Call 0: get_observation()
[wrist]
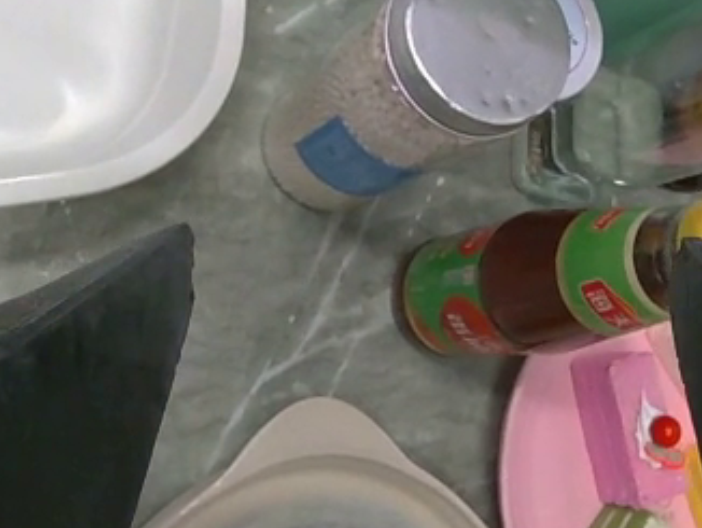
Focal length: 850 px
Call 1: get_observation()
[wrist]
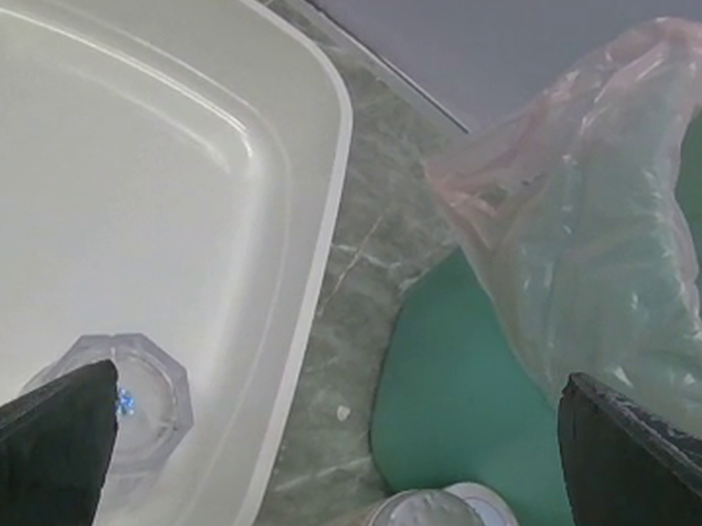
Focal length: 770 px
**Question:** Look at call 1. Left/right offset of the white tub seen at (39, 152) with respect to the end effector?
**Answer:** Just about 19.0 centimetres left.

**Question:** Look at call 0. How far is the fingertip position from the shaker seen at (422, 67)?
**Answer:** About 9.6 centimetres.

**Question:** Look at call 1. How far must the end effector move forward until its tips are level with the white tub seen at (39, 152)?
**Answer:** Close to 26.6 centimetres.

